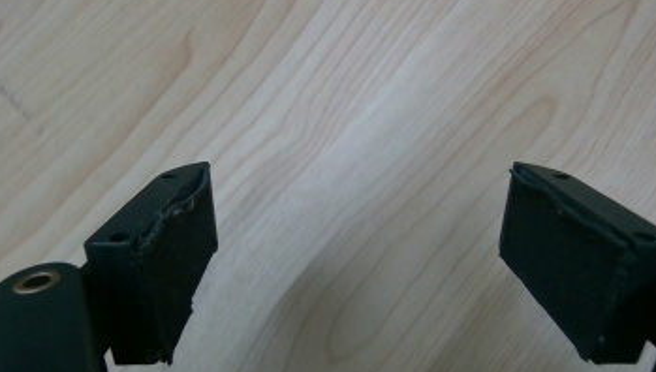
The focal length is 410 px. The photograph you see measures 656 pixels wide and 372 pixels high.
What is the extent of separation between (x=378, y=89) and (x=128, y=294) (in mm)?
105

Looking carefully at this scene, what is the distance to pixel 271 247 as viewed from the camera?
0.128 meters

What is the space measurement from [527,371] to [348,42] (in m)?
0.122

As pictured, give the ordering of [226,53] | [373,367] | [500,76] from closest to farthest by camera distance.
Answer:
[373,367] → [500,76] → [226,53]

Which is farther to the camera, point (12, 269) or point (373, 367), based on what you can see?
point (12, 269)

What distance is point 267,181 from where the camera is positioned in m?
0.137

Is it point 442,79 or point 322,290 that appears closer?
point 322,290

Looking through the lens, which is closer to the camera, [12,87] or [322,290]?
[322,290]

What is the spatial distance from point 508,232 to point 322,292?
54 millimetres

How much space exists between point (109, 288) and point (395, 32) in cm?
12.8

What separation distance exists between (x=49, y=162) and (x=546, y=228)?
17.2 centimetres

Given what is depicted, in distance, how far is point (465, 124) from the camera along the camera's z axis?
132mm

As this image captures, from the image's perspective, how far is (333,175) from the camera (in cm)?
13.4

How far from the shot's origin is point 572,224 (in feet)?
0.248

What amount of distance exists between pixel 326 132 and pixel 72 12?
14.6 centimetres

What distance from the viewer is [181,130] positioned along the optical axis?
0.153 m

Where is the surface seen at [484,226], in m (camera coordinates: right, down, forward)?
(0.045, 0.012, 0.118)

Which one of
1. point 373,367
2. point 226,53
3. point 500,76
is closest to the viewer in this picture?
point 373,367

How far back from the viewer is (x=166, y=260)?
0.247ft

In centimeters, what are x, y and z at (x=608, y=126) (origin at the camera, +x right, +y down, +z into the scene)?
(8.5, -1.8, 12.3)

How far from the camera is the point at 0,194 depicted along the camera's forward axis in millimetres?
158

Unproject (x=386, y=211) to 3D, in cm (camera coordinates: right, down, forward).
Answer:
(1.8, 0.8, 12.5)

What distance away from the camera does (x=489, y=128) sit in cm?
13.0
